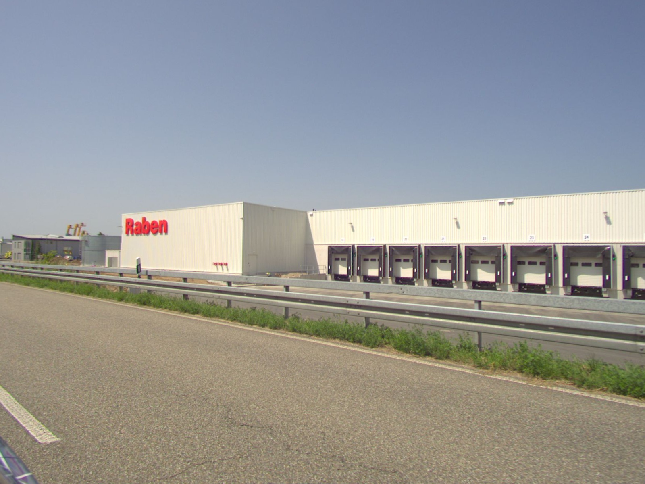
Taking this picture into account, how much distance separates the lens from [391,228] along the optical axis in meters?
44.3

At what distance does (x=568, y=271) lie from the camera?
34.2 metres

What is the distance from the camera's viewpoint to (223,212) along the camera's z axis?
4404 centimetres

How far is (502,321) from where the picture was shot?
64.8ft

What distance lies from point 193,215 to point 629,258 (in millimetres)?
42132

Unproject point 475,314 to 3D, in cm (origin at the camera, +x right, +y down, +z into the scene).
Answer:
(841, 387, 2243)

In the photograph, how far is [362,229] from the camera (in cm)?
4649

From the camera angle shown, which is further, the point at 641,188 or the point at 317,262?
the point at 317,262

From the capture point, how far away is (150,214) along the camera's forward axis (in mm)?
52414

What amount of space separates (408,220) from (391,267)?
5.20 meters

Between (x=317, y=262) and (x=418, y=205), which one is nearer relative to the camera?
(x=418, y=205)

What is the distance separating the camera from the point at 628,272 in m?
31.9

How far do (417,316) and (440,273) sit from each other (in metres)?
20.9

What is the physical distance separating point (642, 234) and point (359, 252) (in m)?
24.8

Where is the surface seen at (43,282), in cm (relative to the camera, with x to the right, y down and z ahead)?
(-1187, 166, 1676)

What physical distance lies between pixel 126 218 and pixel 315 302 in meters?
40.3

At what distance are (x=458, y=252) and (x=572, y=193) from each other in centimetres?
1061

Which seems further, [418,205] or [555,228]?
[418,205]

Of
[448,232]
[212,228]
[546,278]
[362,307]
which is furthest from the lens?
[212,228]

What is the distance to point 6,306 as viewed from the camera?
35.9ft

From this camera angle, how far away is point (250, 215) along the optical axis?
43.3 m

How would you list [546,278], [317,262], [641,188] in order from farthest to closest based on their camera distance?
[317,262]
[546,278]
[641,188]

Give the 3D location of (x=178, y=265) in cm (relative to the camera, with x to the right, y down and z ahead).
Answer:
(-1756, 278, 4850)
